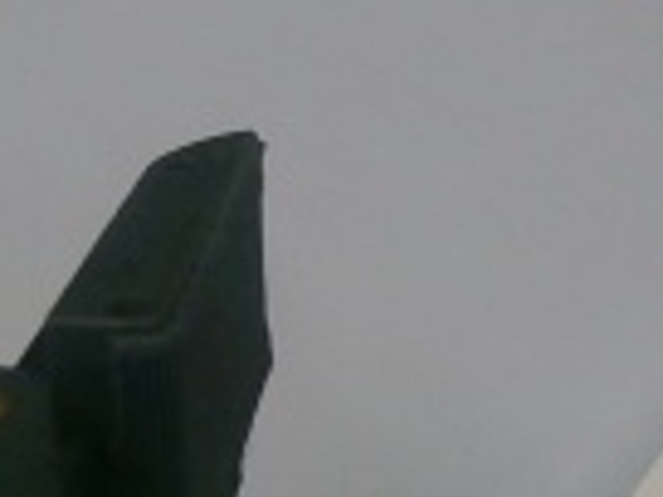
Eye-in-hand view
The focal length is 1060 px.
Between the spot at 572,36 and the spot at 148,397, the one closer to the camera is the spot at 148,397.
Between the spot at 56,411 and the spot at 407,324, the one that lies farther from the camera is the spot at 407,324.
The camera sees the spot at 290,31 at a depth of 38.6 centimetres.
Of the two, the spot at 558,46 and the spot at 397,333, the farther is the spot at 558,46.
